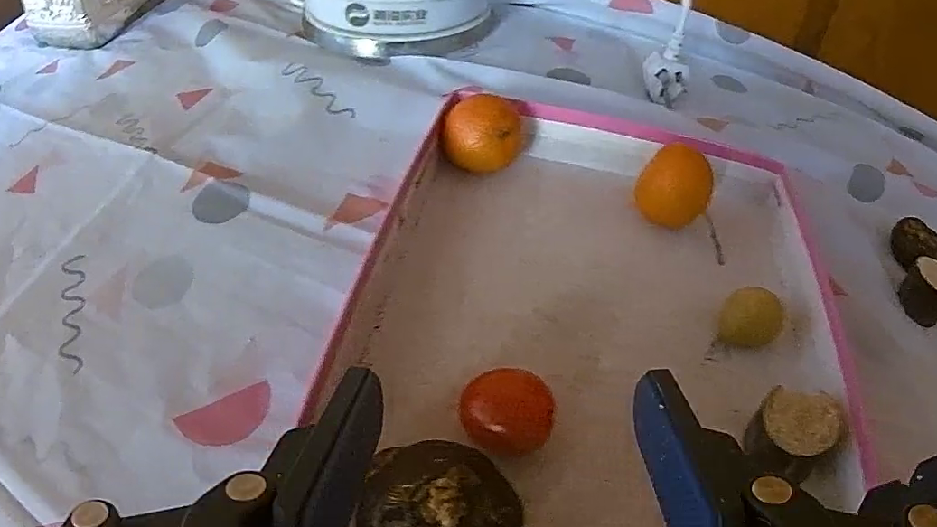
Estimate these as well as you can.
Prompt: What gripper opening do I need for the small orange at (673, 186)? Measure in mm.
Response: Just about 35 mm.

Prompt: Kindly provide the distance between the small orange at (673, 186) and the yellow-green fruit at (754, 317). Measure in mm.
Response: It's about 75 mm.

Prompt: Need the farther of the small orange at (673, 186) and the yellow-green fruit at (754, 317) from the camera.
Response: The more distant is the small orange.

